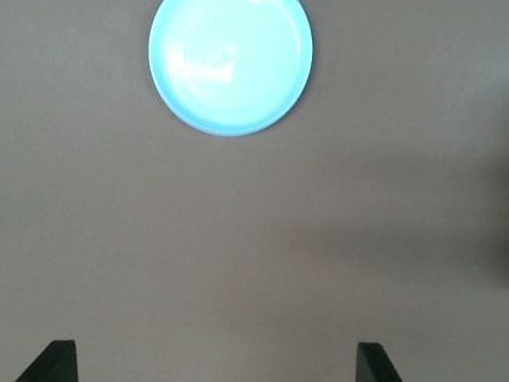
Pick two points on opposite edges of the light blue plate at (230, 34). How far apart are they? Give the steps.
Physical span ≈ 18.5 cm
Edges: (149, 49), (312, 49)
Span in the image = 312 − 149 = 163 px
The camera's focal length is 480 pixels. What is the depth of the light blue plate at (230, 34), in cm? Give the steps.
Distance = focal length × physical span / span in the image = 480 × 18.5 / 163 = 54.5 cm
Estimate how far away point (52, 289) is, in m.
0.62
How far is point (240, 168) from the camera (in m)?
0.57
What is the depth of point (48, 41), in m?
0.56
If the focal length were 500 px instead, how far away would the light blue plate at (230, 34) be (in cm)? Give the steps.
Distance = focal length × physical span / span in the image = 500 × 18.5 / 163 = 56.7 cm
